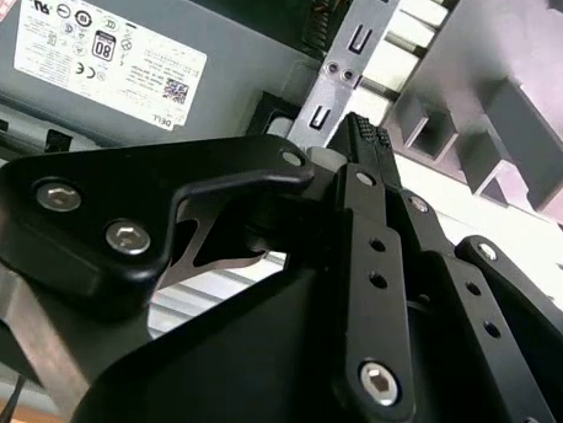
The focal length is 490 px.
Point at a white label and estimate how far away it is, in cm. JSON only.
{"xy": [80, 48], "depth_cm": 20.8}
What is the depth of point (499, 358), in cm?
7.7
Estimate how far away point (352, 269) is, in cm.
8.2
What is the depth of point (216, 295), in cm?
49.5
